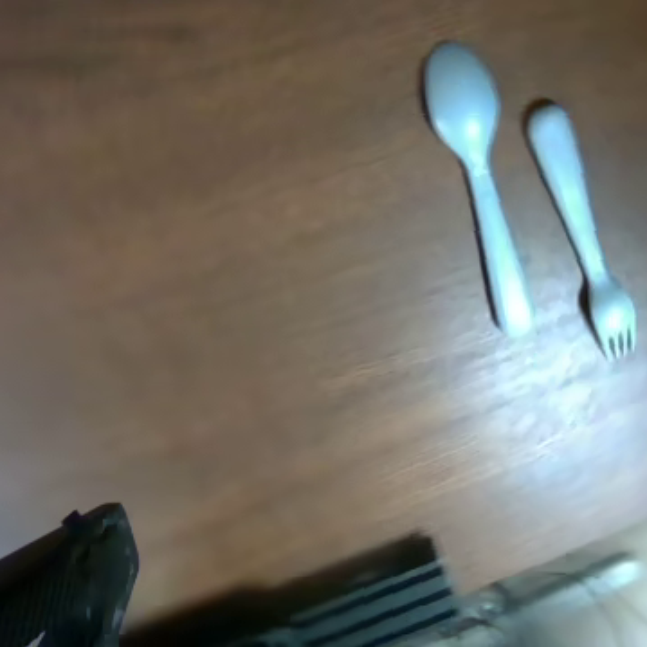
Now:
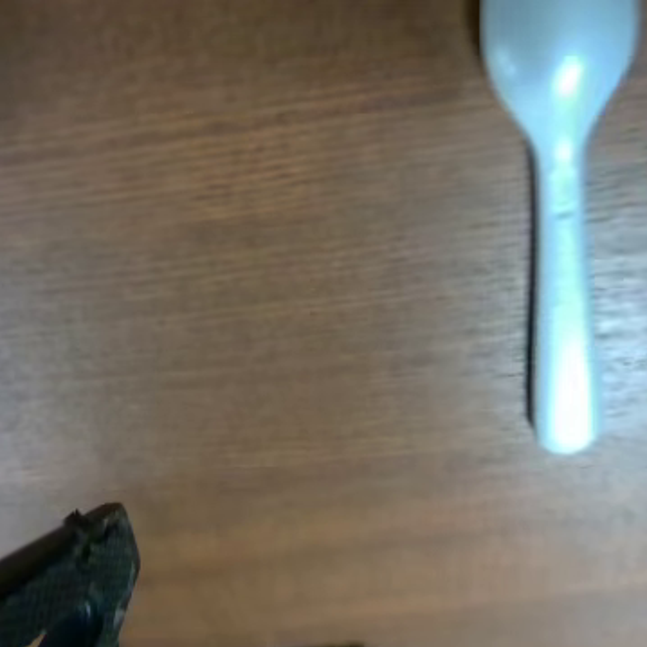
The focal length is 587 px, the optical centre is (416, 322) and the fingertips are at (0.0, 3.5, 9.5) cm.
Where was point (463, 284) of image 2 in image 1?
[441, 243]
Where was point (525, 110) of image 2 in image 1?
[454, 144]
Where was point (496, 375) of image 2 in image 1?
[469, 296]
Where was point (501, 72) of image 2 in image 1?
[440, 128]
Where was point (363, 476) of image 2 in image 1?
[407, 381]
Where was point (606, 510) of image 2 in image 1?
[555, 377]
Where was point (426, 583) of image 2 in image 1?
[459, 459]
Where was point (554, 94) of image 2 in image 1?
[466, 133]
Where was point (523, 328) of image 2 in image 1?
[478, 264]
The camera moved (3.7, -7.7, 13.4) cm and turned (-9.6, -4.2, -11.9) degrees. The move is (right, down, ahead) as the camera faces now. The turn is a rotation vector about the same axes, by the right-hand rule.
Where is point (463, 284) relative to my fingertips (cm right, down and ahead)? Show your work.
Match in image 1: (441, 243)
Lens distortion: small
Corrected for the turn = (441, 243) rotated by (9.6, 4.2, 11.9) degrees = (513, 151)
Shift in y = 151 − 284 = -133 px
Pixels from centre = 151 − 322 = -171 px
Depth = (focal length × move down − pixels from centre × move ahead) ÷ shift = (587 × (-7.7) − (-171) × 13.4) ÷ (-133) = (-4519.9 − (-2291.4)) ÷ (-133) = -2228.5 ÷ (-133) = 16.8 cm
Right of the camera = (x − centre x) × depth ÷ focal length = (463 − 416) × 16.8 ÷ 587 = 1.3 cm
Down from the camera = (y − centre y) × depth ÷ focal length = (284 − 322) × 16.8 ÷ 587 = -1.1 cm
From the fingertips = (right, down, depth) − fingertips = (1.3, -1.1, 16.8) − (0.0, 3.5, 9.5) = (1.3, -4.6, 7.3) cm
Would the fingertips close on that exact spot? no
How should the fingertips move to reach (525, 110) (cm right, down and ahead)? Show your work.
Match in image 1: (454, 144)
Lens distortion: small
Corrected for the turn = (454, 144) rotated by (9.6, 4.2, 11.9) degrees = (551, 46)
Shift in y = 46 − 110 = -64 px
Pixels from centre = 46 − 322 = -276 px
Depth = (focal length × move down − pixels from centre × move ahead) ÷ shift = (587 × (-7.7) − (-276) × 13.4) ÷ (-64) = (-4519.9 − (-3698.4)) ÷ (-64) = -821.5 ÷ (-64) = 12.8 cm
Right of the camera = (x − centre x) × depth ÷ focal length = (525 − 416) × 12.8 ÷ 587 = 2.4 cm
Down from the camera = (y − centre y) × depth ÷ focal length = (110 − 322) × 12.8 ÷ 587 = -4.6 cm
From the fingertips = (right, down, depth) − fingertips = (2.4, -4.6, 12.8) − (0.0, 3.5, 9.5) = (2.4, -8.1, 3.3) cm
Would the fingertips close on that exact spot? no
